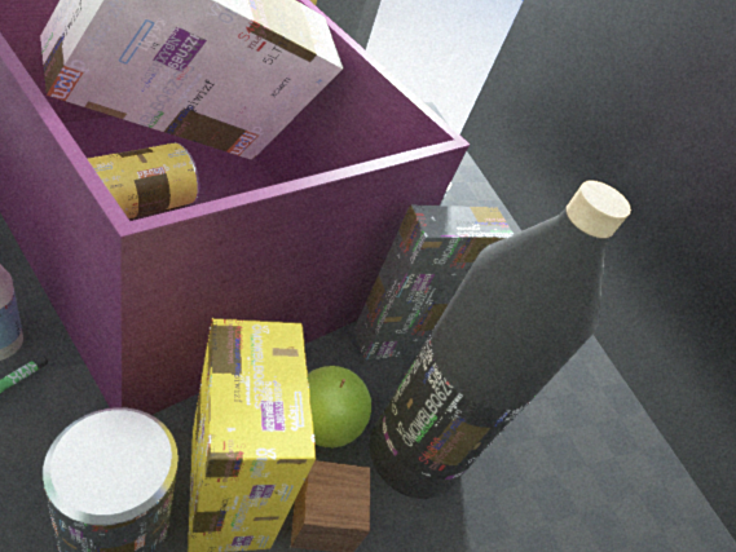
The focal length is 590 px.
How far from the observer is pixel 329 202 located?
436 millimetres

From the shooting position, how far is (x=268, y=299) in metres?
0.481

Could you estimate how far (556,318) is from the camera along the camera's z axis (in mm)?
349

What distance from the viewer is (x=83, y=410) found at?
1.587ft

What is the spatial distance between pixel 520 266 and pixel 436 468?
0.204 m

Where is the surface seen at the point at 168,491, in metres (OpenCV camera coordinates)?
(-0.121, 0.132, 0.363)

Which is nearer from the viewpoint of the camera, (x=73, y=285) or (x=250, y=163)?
(x=73, y=285)

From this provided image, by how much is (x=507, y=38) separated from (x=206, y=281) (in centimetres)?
75.9

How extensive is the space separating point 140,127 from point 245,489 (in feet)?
1.735

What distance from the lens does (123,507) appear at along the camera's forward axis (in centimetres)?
34.0

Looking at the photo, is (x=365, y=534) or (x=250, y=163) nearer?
(x=365, y=534)

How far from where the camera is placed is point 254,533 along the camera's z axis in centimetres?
42.2

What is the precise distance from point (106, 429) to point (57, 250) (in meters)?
0.163

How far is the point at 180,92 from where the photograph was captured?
0.532m

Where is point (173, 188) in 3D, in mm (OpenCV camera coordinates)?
(-200, -91, 617)

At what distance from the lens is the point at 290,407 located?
362 mm
